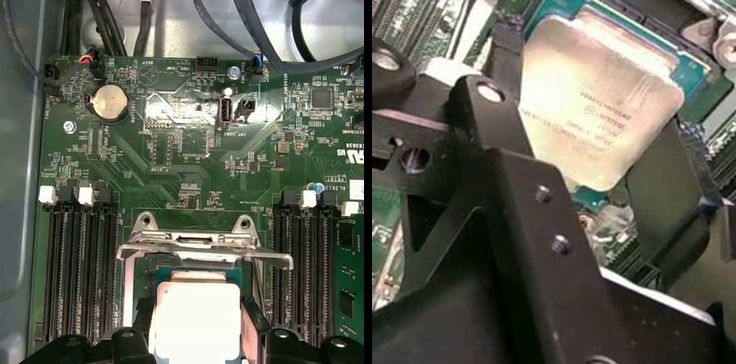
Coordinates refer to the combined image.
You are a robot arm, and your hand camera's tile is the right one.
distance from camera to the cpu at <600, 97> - 14.6 centimeters
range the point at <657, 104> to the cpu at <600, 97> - 1.5 centimeters
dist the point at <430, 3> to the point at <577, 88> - 4.3 centimeters
